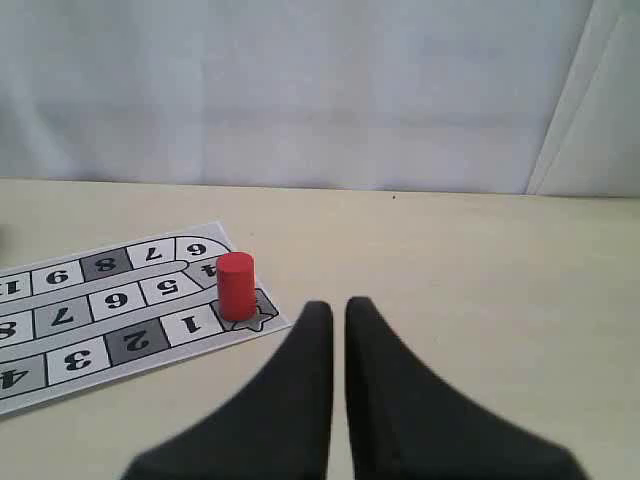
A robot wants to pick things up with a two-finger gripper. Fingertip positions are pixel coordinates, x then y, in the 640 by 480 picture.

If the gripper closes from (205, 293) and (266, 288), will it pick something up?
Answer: Yes

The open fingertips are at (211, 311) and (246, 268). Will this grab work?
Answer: Yes

